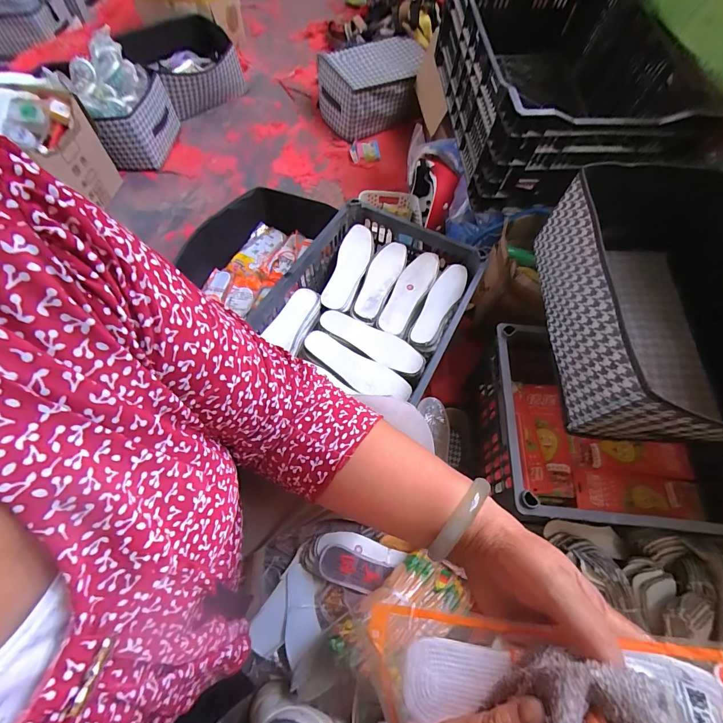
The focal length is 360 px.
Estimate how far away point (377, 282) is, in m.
0.786
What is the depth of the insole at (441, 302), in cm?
76.4
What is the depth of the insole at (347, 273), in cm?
80.6
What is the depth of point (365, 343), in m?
0.713
